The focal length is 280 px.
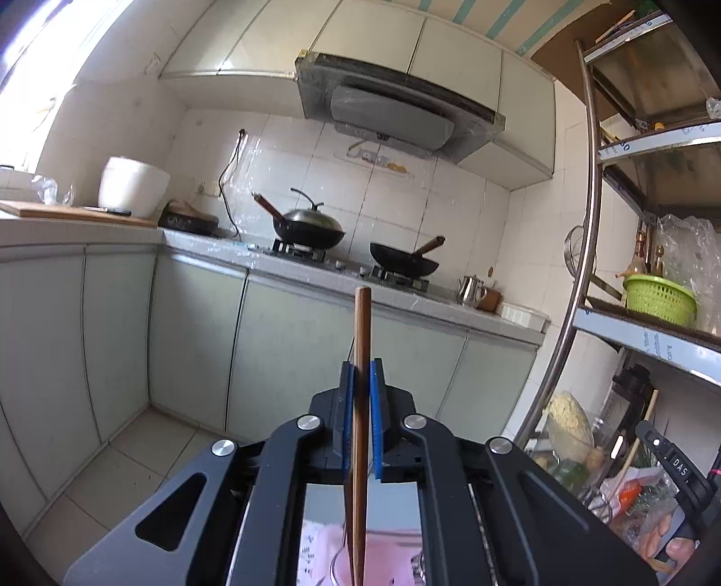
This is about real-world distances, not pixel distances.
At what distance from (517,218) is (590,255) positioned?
103.0 centimetres

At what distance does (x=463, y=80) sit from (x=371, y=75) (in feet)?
1.568

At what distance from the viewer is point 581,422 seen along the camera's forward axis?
1.333ft

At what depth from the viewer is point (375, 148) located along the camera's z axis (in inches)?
52.71

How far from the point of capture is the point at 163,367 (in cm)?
85.3

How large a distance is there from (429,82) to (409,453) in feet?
3.906

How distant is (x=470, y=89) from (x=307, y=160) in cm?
90.3

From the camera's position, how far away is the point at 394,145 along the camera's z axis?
1.327 meters

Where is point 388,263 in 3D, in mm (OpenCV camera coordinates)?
(111, -137, 1126)

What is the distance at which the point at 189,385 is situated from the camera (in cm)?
87.3

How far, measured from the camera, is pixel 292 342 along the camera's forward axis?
2.899ft

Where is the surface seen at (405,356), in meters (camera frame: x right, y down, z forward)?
(0.151, 0.202, 0.927)

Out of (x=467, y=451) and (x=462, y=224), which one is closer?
(x=467, y=451)

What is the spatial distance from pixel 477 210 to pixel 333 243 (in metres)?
0.871

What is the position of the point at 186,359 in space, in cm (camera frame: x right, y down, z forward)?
(-63.7, 22.6, 85.6)

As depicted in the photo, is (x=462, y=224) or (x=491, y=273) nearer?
(x=491, y=273)

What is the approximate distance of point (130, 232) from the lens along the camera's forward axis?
23.54 inches

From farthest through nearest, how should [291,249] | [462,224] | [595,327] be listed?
1. [462,224]
2. [291,249]
3. [595,327]

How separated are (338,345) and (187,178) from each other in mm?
1270

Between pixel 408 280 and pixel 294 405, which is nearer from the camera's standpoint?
pixel 294 405

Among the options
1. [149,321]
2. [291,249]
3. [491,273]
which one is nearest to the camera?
[149,321]

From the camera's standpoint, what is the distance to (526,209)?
1.258m

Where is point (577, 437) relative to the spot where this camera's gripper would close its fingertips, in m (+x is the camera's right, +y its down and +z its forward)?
(0.453, 0.258, 0.263)

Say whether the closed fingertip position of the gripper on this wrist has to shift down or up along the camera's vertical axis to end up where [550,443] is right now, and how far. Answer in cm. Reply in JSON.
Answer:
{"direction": "down", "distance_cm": 27.5}

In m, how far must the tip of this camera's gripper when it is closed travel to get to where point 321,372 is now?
0.818

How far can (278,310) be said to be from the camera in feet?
2.836

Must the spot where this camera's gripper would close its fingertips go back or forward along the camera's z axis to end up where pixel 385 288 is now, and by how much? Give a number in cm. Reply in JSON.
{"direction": "forward", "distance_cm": 75.0}
